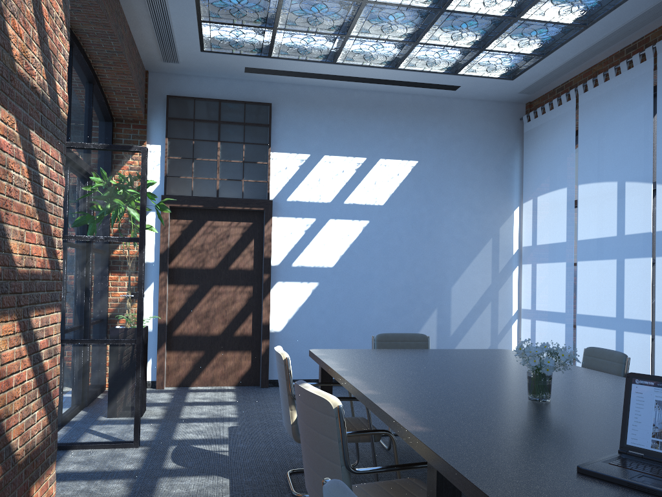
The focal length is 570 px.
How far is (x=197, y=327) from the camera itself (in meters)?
7.39

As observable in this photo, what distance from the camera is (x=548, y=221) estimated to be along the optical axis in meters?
7.43

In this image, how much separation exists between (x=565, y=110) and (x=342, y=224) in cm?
313

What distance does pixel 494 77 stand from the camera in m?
7.25

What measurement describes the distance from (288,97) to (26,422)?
5.62m

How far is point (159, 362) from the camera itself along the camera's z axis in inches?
282

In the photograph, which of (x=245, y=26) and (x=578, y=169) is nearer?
(x=245, y=26)

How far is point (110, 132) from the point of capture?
23.2 feet

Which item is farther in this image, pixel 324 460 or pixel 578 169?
pixel 578 169

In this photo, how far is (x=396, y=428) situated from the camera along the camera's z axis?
2.34 m

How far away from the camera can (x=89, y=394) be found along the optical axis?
4.63 meters

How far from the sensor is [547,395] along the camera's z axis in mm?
2813

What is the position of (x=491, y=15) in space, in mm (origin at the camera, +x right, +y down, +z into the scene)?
(1561, -2491, 5590)

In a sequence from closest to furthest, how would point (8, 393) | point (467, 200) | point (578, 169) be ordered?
1. point (8, 393)
2. point (578, 169)
3. point (467, 200)

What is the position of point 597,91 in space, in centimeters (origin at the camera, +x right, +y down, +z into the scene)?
(303, -204, 650)

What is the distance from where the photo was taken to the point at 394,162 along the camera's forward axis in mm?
7850

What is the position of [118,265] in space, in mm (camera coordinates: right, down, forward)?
(-1737, -47, 4684)

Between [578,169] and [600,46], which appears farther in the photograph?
[578,169]

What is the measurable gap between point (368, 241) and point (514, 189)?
2.27m

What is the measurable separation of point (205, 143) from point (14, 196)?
4.74 m

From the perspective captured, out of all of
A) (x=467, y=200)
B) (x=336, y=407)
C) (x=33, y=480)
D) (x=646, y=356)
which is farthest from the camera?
(x=467, y=200)

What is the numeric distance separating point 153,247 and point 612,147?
551 cm

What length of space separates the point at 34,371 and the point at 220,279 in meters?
4.34
